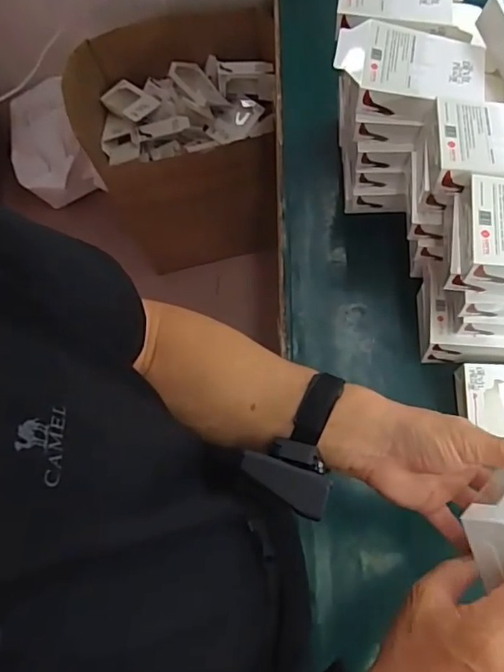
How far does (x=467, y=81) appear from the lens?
54.6 centimetres

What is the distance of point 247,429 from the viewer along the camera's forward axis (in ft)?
1.373

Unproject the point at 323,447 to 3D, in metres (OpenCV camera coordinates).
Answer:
(0.056, 0.084, 0.402)

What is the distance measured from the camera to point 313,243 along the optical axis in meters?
0.744

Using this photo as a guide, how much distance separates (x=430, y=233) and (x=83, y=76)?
1.362 metres

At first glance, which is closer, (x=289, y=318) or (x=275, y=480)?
(x=275, y=480)

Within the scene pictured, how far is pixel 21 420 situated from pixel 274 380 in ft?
0.671

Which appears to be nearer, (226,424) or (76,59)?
(226,424)

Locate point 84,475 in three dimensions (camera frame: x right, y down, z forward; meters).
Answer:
(-0.076, 0.065, 0.270)

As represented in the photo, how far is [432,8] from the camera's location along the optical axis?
23.02 inches

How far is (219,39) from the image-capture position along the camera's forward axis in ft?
4.851

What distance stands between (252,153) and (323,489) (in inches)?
41.07

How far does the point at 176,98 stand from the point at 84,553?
152.3 centimetres

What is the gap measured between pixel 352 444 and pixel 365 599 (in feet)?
1.341

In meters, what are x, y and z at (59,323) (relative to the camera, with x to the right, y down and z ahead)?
(-0.096, -0.007, 0.293)

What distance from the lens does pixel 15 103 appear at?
67.30 inches

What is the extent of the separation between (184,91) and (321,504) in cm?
148.8

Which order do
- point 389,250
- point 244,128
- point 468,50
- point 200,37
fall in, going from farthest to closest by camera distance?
1. point 244,128
2. point 200,37
3. point 389,250
4. point 468,50

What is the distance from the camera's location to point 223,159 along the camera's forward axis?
4.276 ft

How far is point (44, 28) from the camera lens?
162.2 cm

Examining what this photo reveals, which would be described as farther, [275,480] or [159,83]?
[159,83]

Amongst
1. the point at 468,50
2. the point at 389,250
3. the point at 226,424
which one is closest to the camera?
the point at 226,424

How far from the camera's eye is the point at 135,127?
153.0cm
